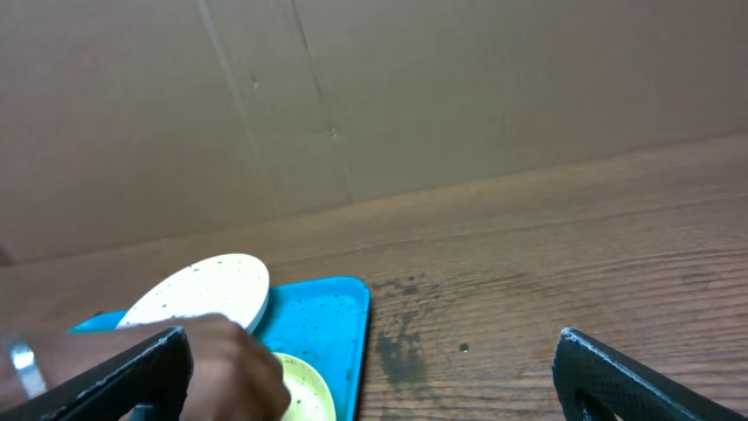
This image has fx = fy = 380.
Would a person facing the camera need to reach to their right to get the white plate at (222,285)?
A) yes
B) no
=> A
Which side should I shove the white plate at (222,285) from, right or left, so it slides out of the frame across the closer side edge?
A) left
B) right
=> B
